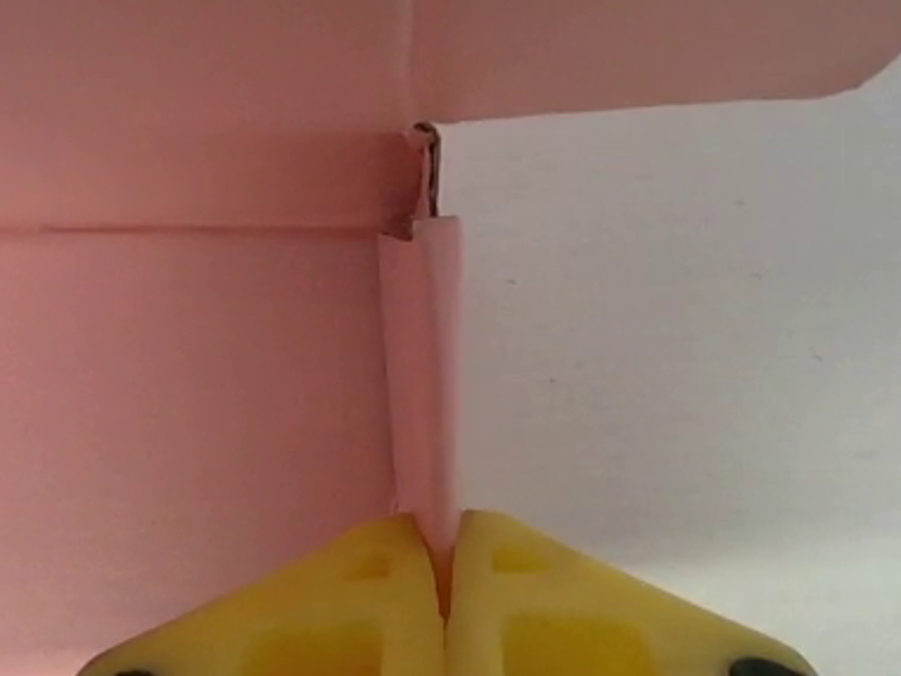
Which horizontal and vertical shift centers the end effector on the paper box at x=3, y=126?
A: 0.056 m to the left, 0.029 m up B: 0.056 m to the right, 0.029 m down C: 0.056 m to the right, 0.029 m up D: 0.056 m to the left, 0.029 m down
A
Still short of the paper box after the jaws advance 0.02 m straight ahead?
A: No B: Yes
B
